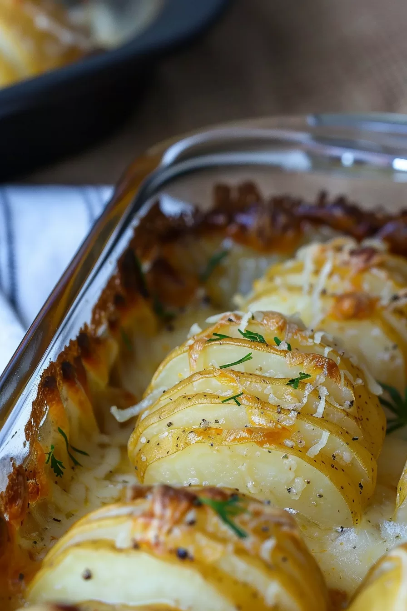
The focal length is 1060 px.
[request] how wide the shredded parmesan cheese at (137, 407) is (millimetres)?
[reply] around 2 millimetres
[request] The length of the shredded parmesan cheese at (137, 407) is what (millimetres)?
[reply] around 14 millimetres
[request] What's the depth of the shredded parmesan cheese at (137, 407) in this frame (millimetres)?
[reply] around 255 millimetres
